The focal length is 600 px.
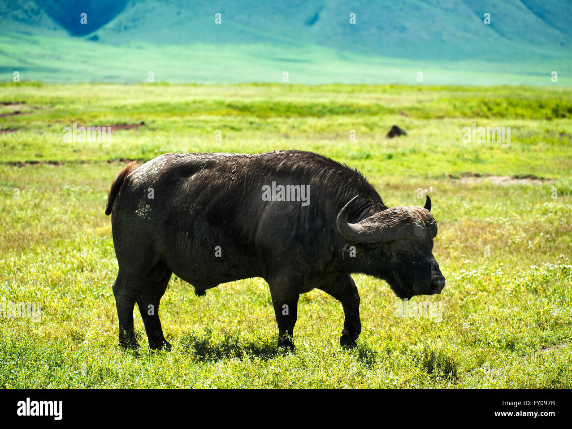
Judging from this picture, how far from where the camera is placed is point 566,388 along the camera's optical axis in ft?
22.5

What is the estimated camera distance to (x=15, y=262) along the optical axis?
11.8 metres

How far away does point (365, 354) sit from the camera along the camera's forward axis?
7867 millimetres

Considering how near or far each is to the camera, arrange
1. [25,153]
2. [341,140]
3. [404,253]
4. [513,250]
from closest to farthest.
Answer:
[404,253] < [513,250] < [25,153] < [341,140]

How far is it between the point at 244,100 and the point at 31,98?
18.2 metres

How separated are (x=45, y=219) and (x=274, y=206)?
965 centimetres

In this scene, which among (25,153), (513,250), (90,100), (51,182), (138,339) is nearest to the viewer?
(138,339)

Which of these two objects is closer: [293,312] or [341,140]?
[293,312]

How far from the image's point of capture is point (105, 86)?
2955 inches

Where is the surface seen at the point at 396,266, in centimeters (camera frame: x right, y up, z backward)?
(138, -65, -754)

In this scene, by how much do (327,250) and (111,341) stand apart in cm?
341

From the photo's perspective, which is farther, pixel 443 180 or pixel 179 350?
pixel 443 180

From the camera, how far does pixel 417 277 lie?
7387 mm

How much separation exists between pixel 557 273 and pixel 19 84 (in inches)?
2840

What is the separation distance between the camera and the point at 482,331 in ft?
29.3

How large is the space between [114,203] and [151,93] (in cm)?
5690

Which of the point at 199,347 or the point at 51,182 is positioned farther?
the point at 51,182

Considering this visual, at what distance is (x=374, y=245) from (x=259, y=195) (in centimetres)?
165

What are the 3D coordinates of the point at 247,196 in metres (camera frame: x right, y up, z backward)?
(-0.52, 0.24, -8.05)

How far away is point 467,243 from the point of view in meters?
13.7

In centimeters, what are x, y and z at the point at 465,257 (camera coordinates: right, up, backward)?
(382, -91, -1284)

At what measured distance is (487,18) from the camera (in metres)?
29.7

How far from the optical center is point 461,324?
9.24 m
